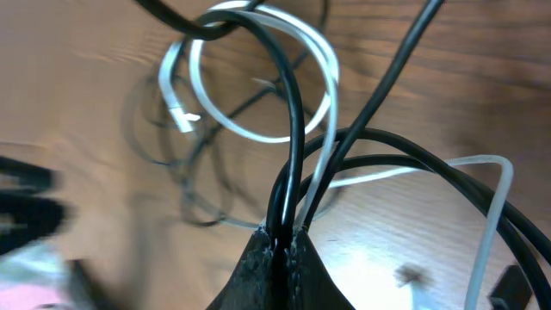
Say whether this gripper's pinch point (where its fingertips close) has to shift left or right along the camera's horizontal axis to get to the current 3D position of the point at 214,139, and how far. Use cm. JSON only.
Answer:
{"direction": "left", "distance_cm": 6.8}

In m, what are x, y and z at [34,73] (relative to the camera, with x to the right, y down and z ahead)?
(-0.596, -0.200, 0.689)

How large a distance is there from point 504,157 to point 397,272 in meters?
0.101

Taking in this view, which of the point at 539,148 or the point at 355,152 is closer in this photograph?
the point at 539,148

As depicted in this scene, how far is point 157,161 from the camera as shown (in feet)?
1.316

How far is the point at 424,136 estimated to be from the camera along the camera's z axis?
0.636ft

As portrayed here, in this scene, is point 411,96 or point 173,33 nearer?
point 411,96

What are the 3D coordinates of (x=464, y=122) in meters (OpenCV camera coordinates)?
(0.125, -0.020, 0.180)

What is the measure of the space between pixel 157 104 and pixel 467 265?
41.1 cm

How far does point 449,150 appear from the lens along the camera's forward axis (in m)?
0.184

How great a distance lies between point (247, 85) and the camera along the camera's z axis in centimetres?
30.6

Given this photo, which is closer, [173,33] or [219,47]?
[219,47]

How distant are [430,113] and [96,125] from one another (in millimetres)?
587

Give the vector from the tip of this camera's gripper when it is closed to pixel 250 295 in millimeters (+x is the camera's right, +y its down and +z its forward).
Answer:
(-5, -4, -35)

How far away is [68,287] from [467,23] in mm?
675

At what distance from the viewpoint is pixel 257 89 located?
29.6cm

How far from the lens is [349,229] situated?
219 mm

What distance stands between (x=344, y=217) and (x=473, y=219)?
0.085 meters

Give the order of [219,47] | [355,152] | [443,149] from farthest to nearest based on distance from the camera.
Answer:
[219,47]
[355,152]
[443,149]

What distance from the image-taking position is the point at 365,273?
8.21 inches

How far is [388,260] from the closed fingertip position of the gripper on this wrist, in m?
0.140

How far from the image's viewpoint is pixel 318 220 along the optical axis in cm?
23.6

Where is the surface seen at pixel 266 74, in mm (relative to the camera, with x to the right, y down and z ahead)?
(-7, -82, 291)

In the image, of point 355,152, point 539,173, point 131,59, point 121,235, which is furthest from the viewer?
point 131,59

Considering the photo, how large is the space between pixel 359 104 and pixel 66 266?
0.606 meters

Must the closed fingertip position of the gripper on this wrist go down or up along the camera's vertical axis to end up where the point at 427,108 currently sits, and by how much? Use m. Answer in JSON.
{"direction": "up", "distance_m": 0.067}

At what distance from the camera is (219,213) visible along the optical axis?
1.021 ft
